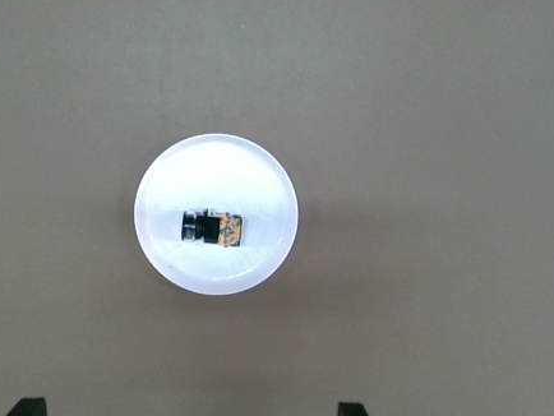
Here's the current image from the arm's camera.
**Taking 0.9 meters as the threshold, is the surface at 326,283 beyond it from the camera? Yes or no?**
no

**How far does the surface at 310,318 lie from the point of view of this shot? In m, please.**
0.601 meters

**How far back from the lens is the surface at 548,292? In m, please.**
0.620 meters

